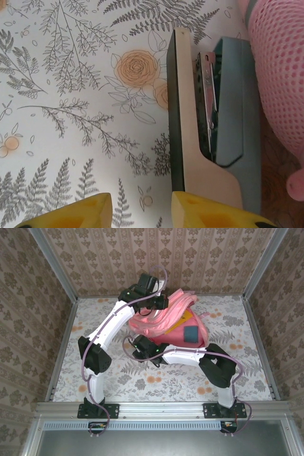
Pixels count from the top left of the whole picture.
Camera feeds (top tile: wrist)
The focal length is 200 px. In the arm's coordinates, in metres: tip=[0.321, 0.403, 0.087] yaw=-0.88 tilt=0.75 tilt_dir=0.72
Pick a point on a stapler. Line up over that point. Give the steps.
Stapler: at (228, 104)
Spot straight below the gripper: (143, 197)
Offset right in the image ~ 0.061 m
Offset up in the image ~ 0.061 m
Image right, in the arm's axes = (cos(yaw), sin(yaw)) = (cos(-0.88), sin(-0.88)) = (0.637, -0.771)
Image up, in the arm's axes = (-sin(yaw), cos(yaw)) = (0.771, 0.637)
Move = offset right * image right + offset up * image up = 0.061 * (0.637, -0.771) + 0.061 * (0.771, 0.637) = (0.086, -0.008) m
Target = tip + move = (0.321, 0.403) + (0.086, -0.008) = (0.407, 0.395) m
Length of the move = sqrt(0.086**2 + (-0.008)**2) = 0.086 m
Lined up already (within 0.02 m)? 0.086 >= 0.02, so no
